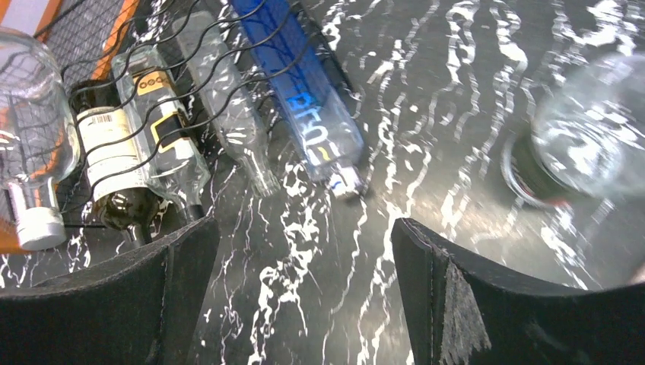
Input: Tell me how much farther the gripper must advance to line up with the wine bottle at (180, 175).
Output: Still 0.175 m.
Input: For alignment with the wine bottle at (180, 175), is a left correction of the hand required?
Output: Yes
